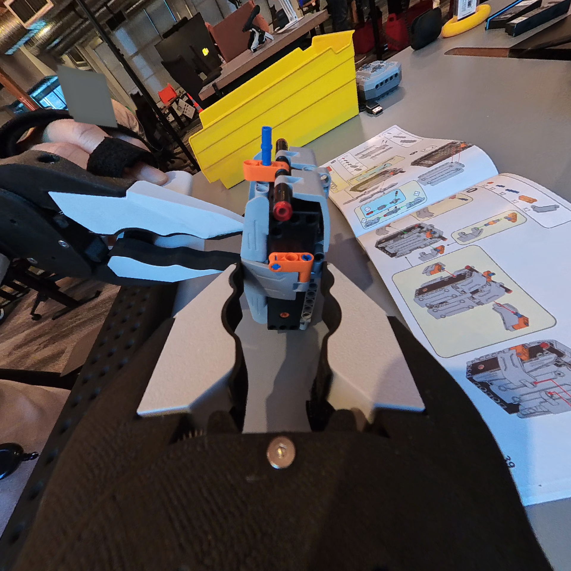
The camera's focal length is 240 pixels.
Which of the spot at (43, 29) or the spot at (158, 198) is the shorter distance from the camera?
Answer:
the spot at (158, 198)
Which object, the spot at (405, 282) or the spot at (63, 32), has more distance to the camera?
Answer:
the spot at (63, 32)
Can you measure the spot at (136, 168) to the spot at (63, 32), in millimetres?
Answer:
8324 mm
Taking depth into account, what's the distance between the spot at (405, 282) and the spot at (514, 16), in millimetres?
Answer:
507 mm
Distance from camera to the spot at (136, 168): does it exceed 70 mm? Reply YES or NO.
Answer:
YES
